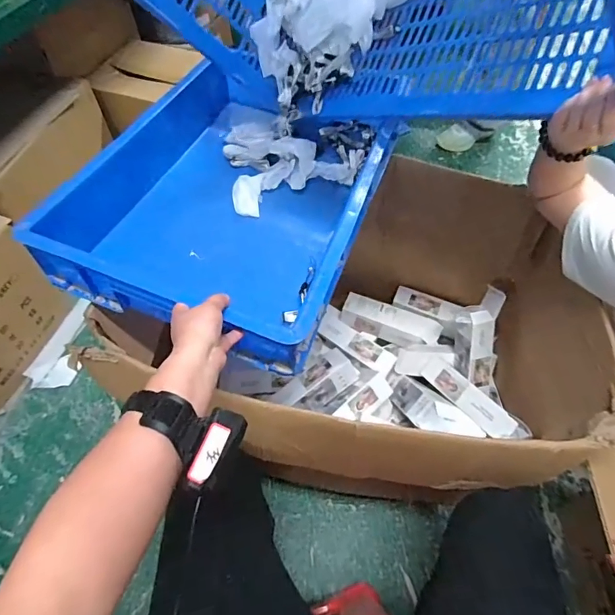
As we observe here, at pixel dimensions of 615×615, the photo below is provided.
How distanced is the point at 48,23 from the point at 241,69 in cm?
91.8

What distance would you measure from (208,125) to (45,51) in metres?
0.844

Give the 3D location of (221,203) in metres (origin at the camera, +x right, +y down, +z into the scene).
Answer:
(-0.155, -0.188, 0.765)

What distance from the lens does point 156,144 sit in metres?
0.764

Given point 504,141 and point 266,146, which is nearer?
point 266,146

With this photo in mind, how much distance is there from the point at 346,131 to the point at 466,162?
97.9cm

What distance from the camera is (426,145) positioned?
1.724m

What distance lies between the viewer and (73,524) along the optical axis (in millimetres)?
318

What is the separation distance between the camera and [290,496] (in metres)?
1.065

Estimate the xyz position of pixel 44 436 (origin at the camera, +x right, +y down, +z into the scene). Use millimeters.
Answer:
(-683, 330, 1149)

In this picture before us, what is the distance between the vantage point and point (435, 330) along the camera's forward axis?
1104mm

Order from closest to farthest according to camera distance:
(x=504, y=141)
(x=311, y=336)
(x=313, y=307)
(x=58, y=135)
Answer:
(x=313, y=307) < (x=311, y=336) < (x=58, y=135) < (x=504, y=141)

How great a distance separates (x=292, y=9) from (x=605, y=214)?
59.4cm

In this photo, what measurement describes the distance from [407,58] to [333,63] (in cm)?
13.6

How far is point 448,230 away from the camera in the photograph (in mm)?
1011

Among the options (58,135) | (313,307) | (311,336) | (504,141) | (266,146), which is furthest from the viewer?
(504,141)

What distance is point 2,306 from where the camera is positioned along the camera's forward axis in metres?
1.077

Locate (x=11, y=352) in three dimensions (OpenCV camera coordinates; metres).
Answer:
(-0.796, 0.117, 1.159)

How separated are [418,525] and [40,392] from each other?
1.054 m

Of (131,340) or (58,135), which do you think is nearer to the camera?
(131,340)

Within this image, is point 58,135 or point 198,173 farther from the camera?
point 58,135

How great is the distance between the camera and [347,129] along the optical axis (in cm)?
88.1

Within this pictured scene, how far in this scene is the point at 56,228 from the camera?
60.7 cm
